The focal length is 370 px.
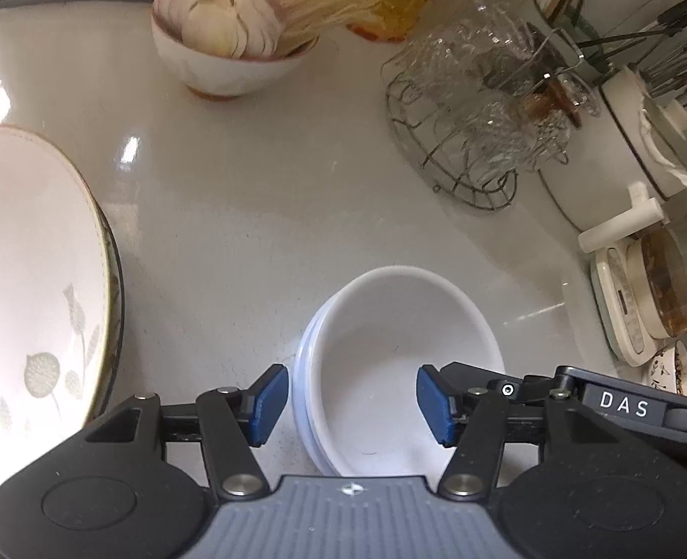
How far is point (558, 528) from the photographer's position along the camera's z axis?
0.137 feet

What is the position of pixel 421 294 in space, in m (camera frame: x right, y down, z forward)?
(0.040, 0.008, 0.191)

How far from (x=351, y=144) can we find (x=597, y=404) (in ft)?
0.821

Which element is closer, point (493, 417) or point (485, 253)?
point (493, 417)

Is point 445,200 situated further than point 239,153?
Yes

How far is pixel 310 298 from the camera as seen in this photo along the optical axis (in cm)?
22.6

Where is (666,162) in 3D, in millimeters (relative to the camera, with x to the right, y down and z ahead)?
(348, -129, 278)

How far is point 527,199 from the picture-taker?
385mm

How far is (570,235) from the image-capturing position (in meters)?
0.410

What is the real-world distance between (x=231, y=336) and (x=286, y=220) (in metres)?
0.085

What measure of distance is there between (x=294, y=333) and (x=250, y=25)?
17.6 cm

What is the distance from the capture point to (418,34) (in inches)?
14.83

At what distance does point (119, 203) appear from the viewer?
19.0 centimetres

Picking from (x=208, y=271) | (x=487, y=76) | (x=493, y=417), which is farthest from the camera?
(x=487, y=76)

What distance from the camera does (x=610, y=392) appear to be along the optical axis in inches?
4.52

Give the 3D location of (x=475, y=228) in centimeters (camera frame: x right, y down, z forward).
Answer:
(11.8, -4.6, 32.1)

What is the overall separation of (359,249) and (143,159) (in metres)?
0.157

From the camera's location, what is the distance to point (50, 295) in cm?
13.4

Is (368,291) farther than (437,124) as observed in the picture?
No

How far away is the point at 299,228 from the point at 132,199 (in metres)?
0.108

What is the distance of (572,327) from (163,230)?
1.273 feet

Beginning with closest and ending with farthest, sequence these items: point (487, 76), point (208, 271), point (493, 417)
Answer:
1. point (493, 417)
2. point (208, 271)
3. point (487, 76)

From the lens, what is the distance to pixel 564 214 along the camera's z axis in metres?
0.417
